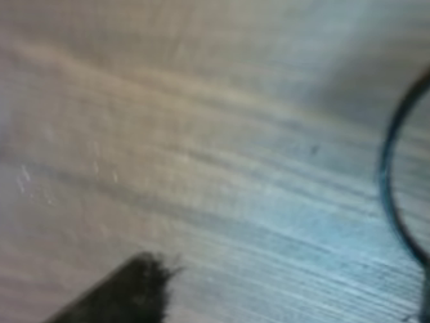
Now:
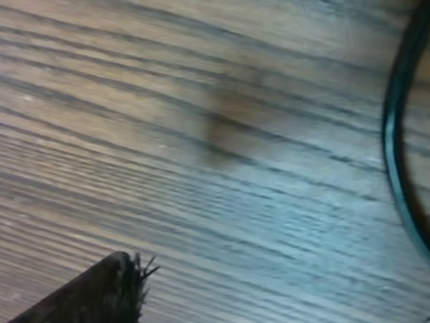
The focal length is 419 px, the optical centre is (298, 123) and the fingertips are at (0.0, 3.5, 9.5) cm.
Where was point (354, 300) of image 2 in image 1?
[365, 279]
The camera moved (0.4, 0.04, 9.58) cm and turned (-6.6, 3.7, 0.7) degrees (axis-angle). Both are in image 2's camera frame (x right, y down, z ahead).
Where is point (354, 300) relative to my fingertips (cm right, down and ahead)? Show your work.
Same point in image 1: (365, 279)
Lens distortion: small
Without the rotation = (365, 279) rotated by (6.6, -3.7, -0.7) degrees = (337, 224)
Shift in y = 224 − 300 = -76 px
Pixels from centre = 224 − 123 = 101 px
Depth = (focal length × move down − pixels from centre × move ahead) / shift = (419 × 0.04 − 101 × 9.58) / (-76) = (16.76 − 967.58) / (-76) = -950.82 / (-76) = 12.5 cm
Right of the camera = (x − centre x) × depth / focal length = (354 − 298) × 12.5 / 419 = 1.7 cm
Down from the camera = (y − centre y) × depth / focal length = (300 − 123) × 12.5 / 419 = 5.3 cm
Offset = (right, down, depth) − fingertips = (1.7, 5.3, 12.5) − (0.0, 3.5, 9.5) = (1.7, 1.8, 3.0) cm
If I closed now, would that point be between the fingertips? no
